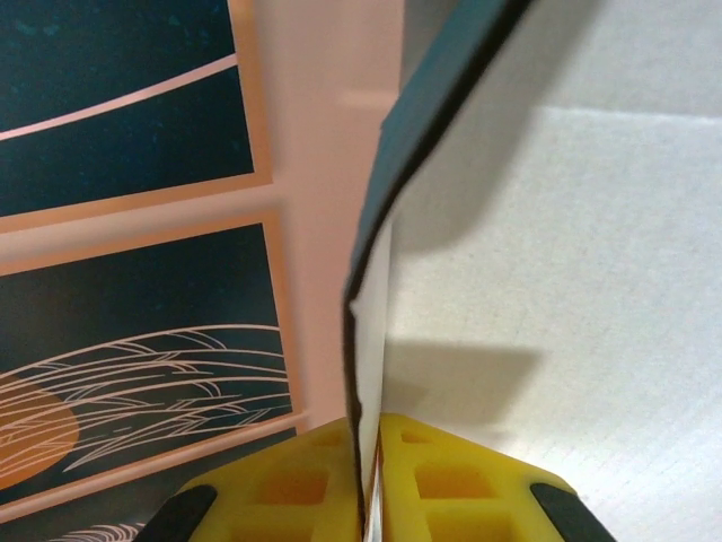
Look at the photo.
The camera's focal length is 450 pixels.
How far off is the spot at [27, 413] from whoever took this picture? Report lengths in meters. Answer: I'd estimate 0.378 m.
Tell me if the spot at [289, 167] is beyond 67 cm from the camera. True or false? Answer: false
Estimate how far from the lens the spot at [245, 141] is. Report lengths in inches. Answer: Roughly 10.8 in from the viewpoint.
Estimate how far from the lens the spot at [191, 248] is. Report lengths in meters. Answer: The camera is 0.318 m from the spot at [191, 248].
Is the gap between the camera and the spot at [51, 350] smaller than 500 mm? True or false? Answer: true
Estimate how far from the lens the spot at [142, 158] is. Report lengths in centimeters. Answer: Estimated at 25.9 cm.
